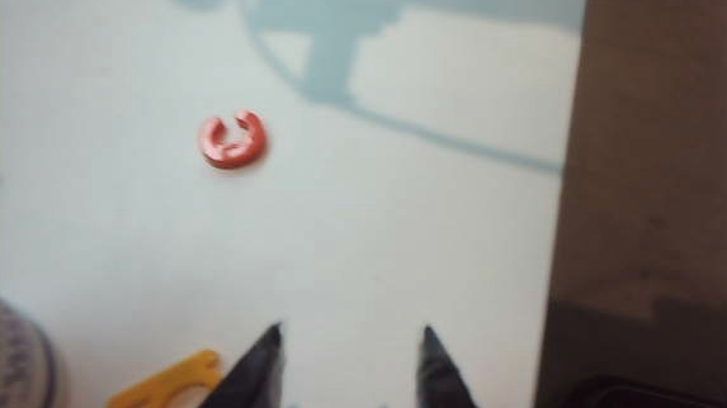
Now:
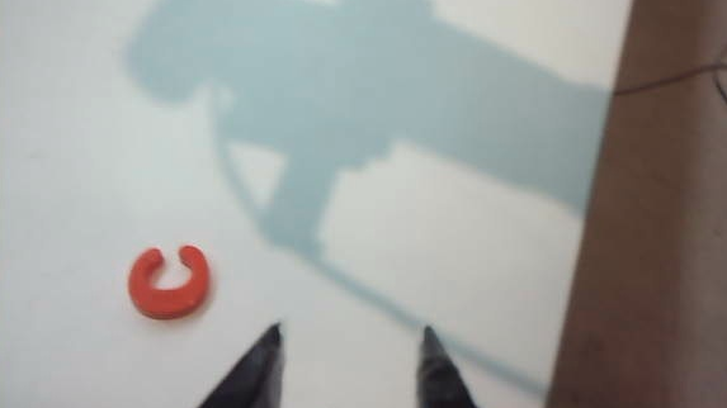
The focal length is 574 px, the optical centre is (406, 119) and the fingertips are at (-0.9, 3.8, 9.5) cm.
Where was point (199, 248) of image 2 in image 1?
[252, 112]
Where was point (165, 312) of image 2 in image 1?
[233, 163]
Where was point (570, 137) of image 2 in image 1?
out of view
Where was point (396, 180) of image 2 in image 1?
[410, 38]
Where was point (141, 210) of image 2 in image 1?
[198, 92]
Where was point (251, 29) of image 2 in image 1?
out of view
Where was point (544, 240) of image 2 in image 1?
[548, 59]
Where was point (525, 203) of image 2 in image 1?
[527, 34]
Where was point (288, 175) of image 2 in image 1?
[315, 50]
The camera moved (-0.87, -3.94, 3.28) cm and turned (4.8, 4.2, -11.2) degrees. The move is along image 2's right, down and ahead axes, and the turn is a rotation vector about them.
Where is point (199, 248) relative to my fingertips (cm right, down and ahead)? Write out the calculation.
Same point in image 1: (252, 112)
Lens distortion: small
With the camera's turn undone = (252, 112) rotated by (-4.8, -4.2, 11.2) degrees = (206, 126)
Disparity in y = 126 - 248 = -122 px
Pixels from centre = 126 - 119 = 7 px
Depth = (focal length * move down - pixels from centre * move ahead) / disparity = (574 * (-3.94) - 7 * 3.28) / (-122) = (-2261.56 - 22.96) / (-122) = -2284.52 / (-122) = 18.7 cm
Right of the camera = (x - centre x) * depth / focal length = (199 - 406) * 18.7 / 574 = -6.7 cm
Down from the camera = (y - centre y) * depth / focal length = (248 - 119) * 18.7 / 574 = 4.2 cm
From the fingertips = (right, down, depth) - fingertips = (-6.7, 4.2, 18.7) - (-0.9, 3.8, 9.5) = (-5.8, 0.4, 9.2) cm
Would closing now pinch that exact spot? no
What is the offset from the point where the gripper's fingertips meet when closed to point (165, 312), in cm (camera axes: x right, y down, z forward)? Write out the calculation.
Same point in image 1: (233, 163)
Lens distortion: small
With the camera's turn undone = (233, 163) rotated by (-4.8, -4.2, 11.2) degrees = (174, 173)
Disparity in y = 173 - 312 = -139 px
Pixels from centre = 173 - 119 = 54 px
Depth = (focal length * move down - pixels from centre * move ahead) / disparity = (574 * (-3.94) - 54 * 3.28) / (-139) = (-2261.56 - 177.12) / (-139) = -2438.68 / (-139) = 17.5 cm
Right of the camera = (x - centre x) * depth / focal length = (165 - 406) * 17.5 / 574 = -7.3 cm
Down from the camera = (y - centre y) * depth / focal length = (312 - 119) * 17.5 / 574 = 5.9 cm
From the fingertips = (right, down, depth) - fingertips = (-7.3, 5.9, 17.5) - (-0.9, 3.8, 9.5) = (-6.4, 2.1, 8.0) cm
Would closing now pinch that exact spot? no
